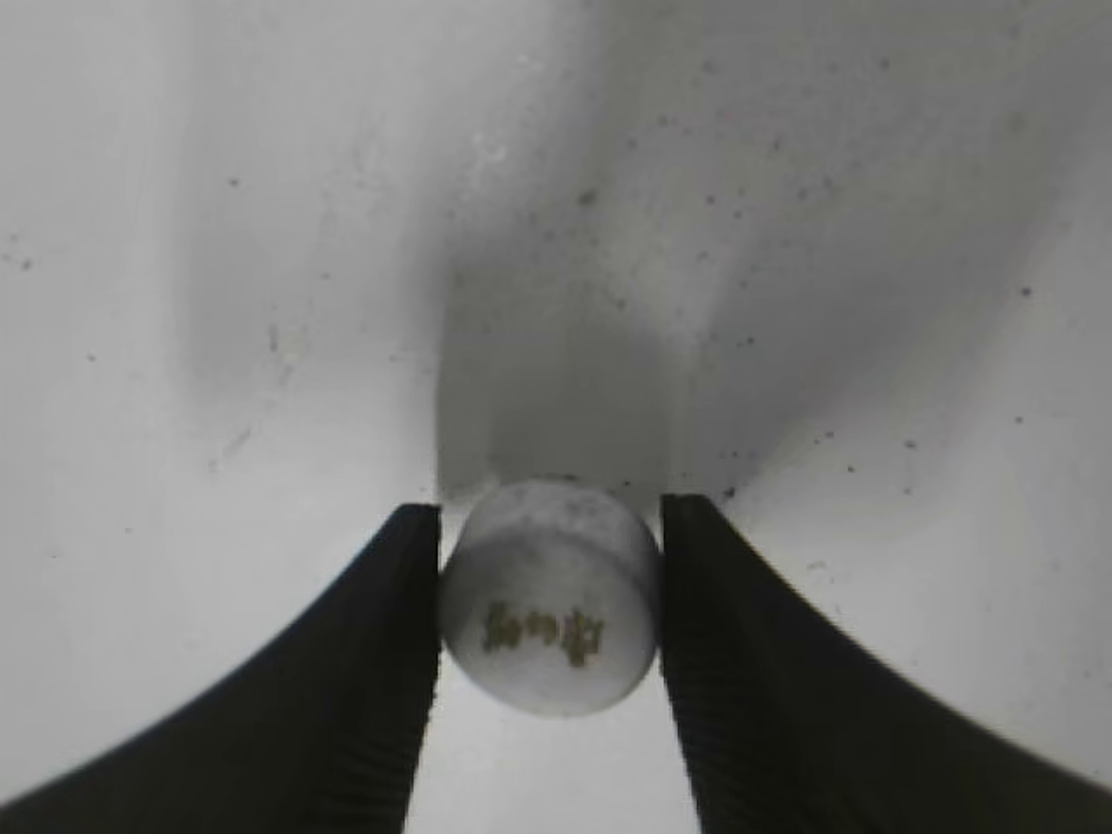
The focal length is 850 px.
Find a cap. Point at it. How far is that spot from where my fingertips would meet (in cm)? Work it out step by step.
Where the fingertips would meet: at (552, 564), depth ≈ 12.1 cm
Cap: at (548, 595), depth ≈ 10.4 cm
Ahead = object depth - fingertip depth = 10.4 - 12.1 = -1.7 cm
Right of the fingertips ≈ 0.0 cm
Down from the fingertips ≈ 0.0 cm
Distance = √(ahead² + right² + down²) = √((-1.7)² + 0.0² + 0.0²) = 1.7 cm
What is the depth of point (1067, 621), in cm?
12.2
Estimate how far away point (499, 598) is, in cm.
10.5
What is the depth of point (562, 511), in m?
0.108
